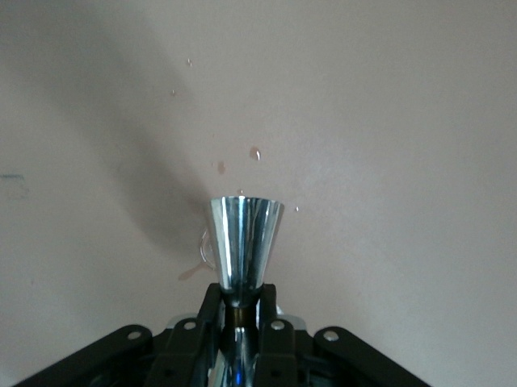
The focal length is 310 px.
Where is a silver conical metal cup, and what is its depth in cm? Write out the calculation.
Location: (243, 223)
Edges: (222, 291), (248, 197)
Apparent size = √((248 - 222)² + (291 - 197)²) = 98 px
Actual size ≈ 4.5 cm
Depth = focal length × actual size / apparent size = 310 × 4.5 / 98 = 14.2 cm
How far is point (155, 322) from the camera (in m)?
0.376
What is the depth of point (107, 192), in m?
0.310
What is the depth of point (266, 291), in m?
0.151
